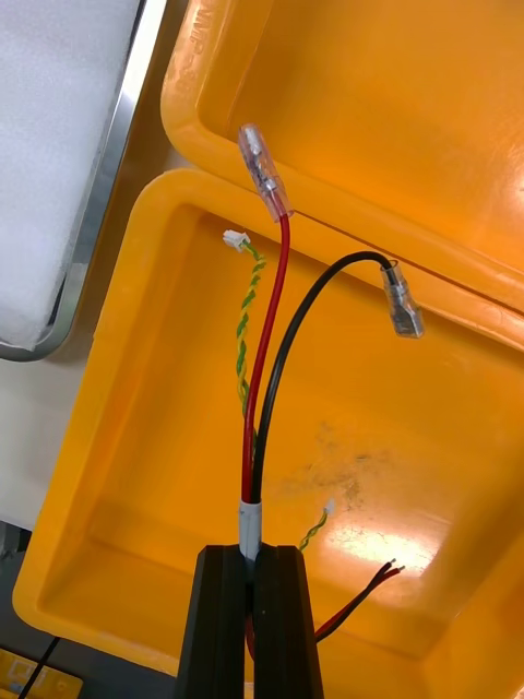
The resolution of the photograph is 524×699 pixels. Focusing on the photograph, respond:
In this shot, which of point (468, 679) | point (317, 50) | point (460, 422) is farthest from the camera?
point (468, 679)

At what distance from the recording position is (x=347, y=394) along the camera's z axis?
286mm

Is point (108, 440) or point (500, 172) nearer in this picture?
point (500, 172)

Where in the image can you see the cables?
[260,364]

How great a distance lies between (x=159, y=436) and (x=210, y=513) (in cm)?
7.3

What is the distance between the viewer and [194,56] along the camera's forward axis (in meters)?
0.171

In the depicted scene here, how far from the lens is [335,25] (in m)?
0.219

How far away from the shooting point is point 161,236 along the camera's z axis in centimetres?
19.5

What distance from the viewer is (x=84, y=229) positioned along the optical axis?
0.233 meters

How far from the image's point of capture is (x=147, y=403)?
295 mm

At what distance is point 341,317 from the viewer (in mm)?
269

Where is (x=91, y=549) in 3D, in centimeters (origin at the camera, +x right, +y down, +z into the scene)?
(-12.4, 15.4, 32.8)

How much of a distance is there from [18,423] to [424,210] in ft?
0.999

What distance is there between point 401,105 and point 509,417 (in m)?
0.207

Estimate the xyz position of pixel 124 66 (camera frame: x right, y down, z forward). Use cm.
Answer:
(-6.7, -14.9, 22.4)

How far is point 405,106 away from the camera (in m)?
0.229

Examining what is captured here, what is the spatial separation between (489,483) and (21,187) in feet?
1.185

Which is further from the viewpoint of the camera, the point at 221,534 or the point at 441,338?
the point at 221,534
